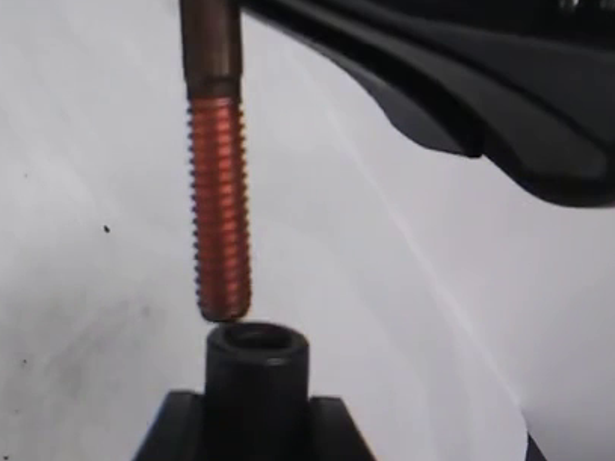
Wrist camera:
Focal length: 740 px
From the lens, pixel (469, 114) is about 12.2 centimetres away.
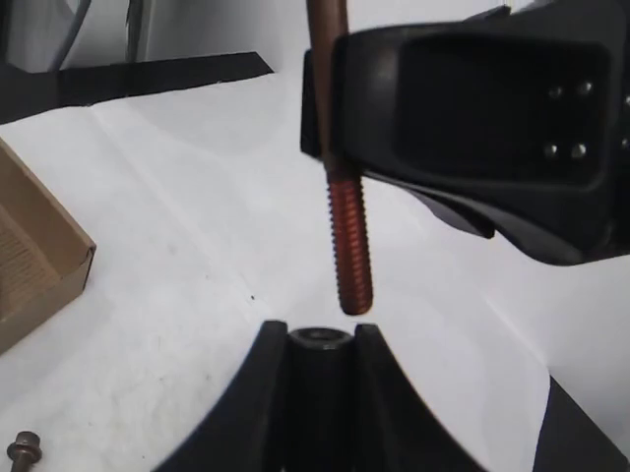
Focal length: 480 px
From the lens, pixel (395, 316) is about 45.3 centimetres away.
